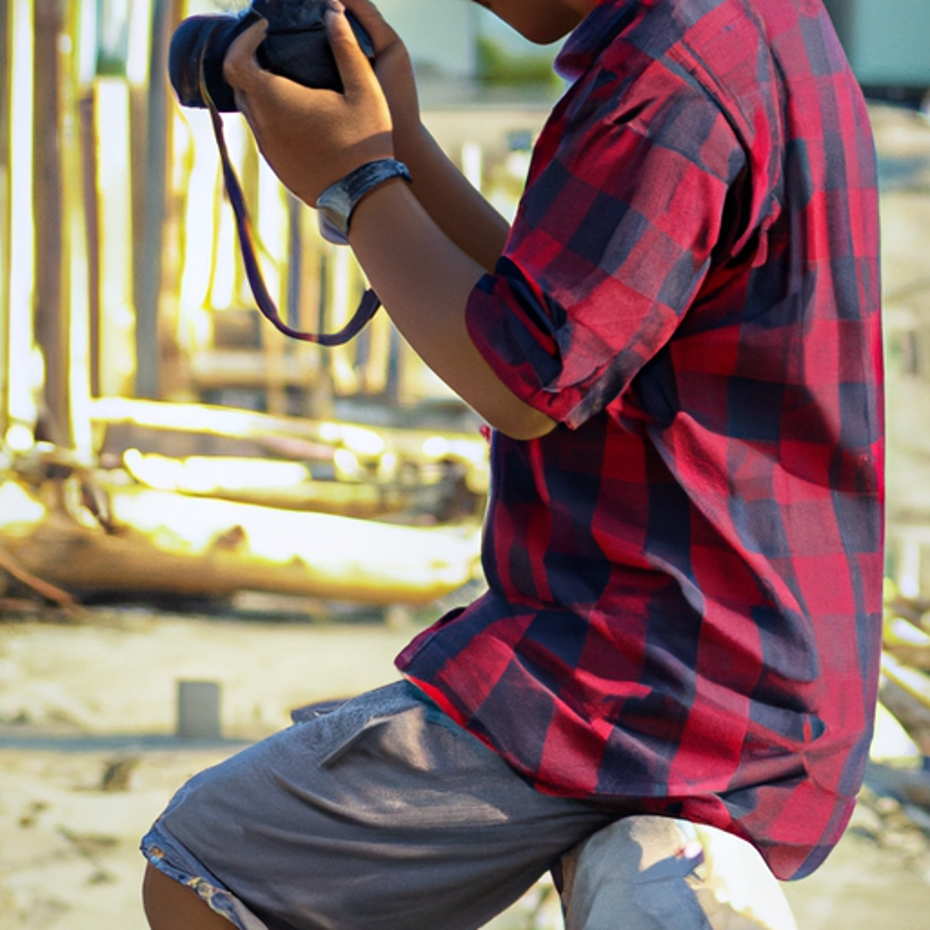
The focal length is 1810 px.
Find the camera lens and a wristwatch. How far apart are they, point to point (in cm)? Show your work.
Camera lens: pixel (206, 51), depth: about 141.9 cm
Wristwatch: pixel (353, 195), depth: about 132.4 cm
Offset across the image: about 17.5 cm
Depth offset = 141.9 - 132.4 = 9.5 cm
Straight-line distance = sqrt(offset across the image^2 + depth offset^2) = sqrt(17.5^2 + 9.5^2) = 19.9 cm
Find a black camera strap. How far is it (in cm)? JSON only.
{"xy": [251, 249], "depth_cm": 149.7}
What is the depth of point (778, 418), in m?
1.30
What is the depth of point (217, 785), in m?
1.38
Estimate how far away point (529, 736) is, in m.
1.31
